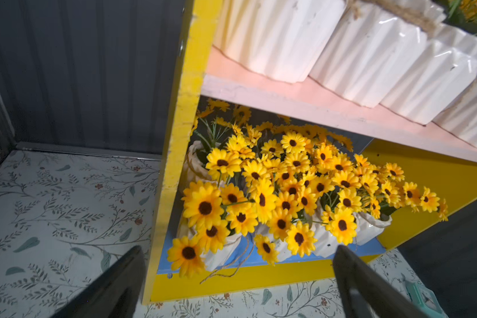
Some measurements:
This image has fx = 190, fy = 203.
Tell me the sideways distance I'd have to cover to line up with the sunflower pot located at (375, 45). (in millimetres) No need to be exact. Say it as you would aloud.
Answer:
right one hundred nine millimetres
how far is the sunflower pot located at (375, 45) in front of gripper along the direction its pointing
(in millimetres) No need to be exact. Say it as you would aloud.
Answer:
one hundred eight millimetres
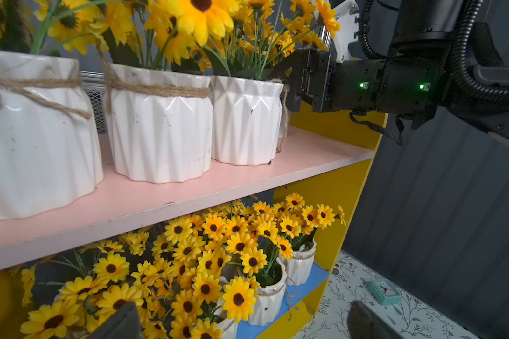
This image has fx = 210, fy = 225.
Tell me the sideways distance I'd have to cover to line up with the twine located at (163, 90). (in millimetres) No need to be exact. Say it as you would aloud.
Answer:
left fifty-seven millimetres
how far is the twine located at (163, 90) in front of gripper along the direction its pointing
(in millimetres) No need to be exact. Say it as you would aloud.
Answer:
one hundred three millimetres
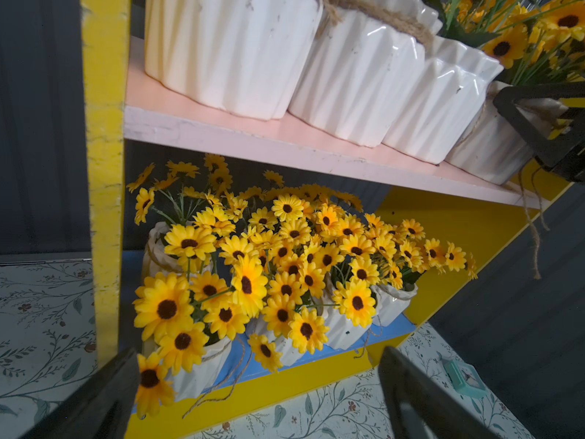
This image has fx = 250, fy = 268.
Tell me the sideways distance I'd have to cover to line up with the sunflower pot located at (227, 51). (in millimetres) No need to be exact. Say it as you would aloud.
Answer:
left fourteen millimetres
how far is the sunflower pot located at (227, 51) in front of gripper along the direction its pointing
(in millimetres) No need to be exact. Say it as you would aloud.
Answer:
sixty-nine millimetres
